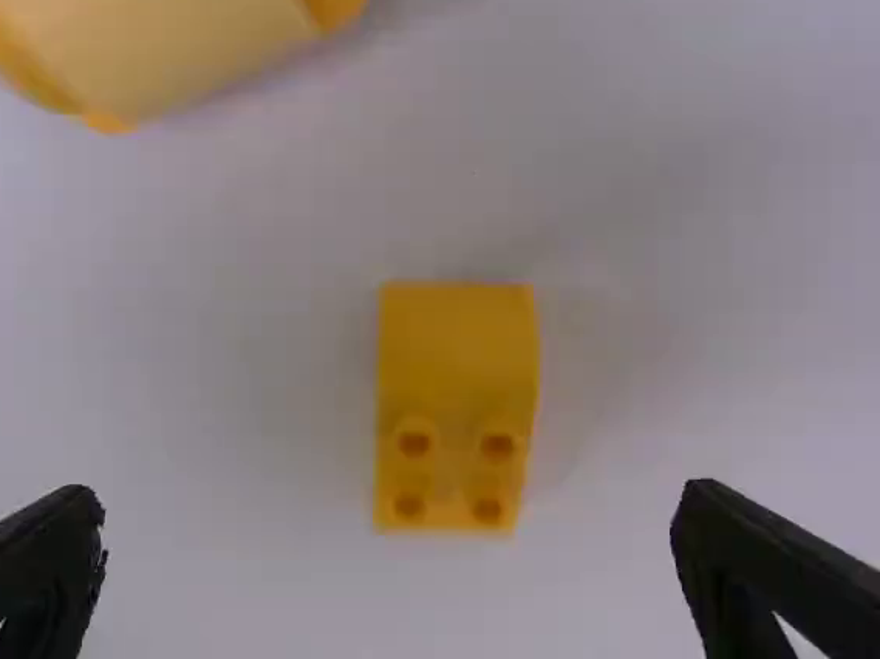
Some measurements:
Operator: For the small yellow block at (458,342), what's the left/right correction for the gripper?
Robot: 1.3 centimetres right
Operator: How far in the gripper's pointing direction does the small yellow block lie beyond the fingertips?
Robot: 3.1 centimetres
Operator: Looking at the wrist camera feed, what's the up/down separation between the small yellow block and the gripper's pointing line?
Robot: 1.4 centimetres up
